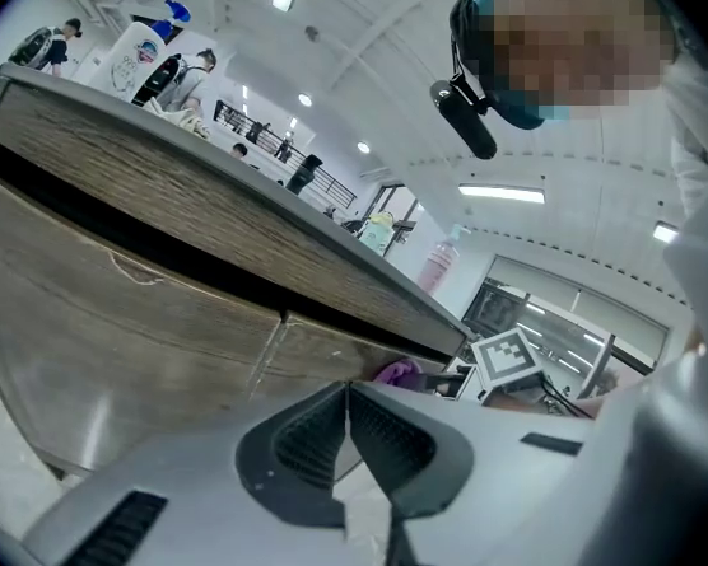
Q1. Give me the range from the camera to the surface at column 470, row 276. Give it in cm. Use a full sentence.
A1. The image puts the surface at column 470, row 276 at a depth of 375 centimeters.

Q2. Tell me how far into the scene the surface at column 436, row 232 sits, measured from the camera. Give it in cm. Use a full sentence.
A2. In camera coordinates, the surface at column 436, row 232 has a depth of 472 centimeters.

Q3. Looking from the camera, how much further away is the surface at column 483, row 288 than the surface at column 508, row 227 in cm? Use a full sentence.
A3. Along the optical axis, the surface at column 483, row 288 is offset behind the surface at column 508, row 227 by 58 centimeters.

Q4. Give me the range from the camera to the surface at column 269, row 241. Give it in cm. Use a full sentence.
A4. The camera is separated from the surface at column 269, row 241 by 15 centimeters.

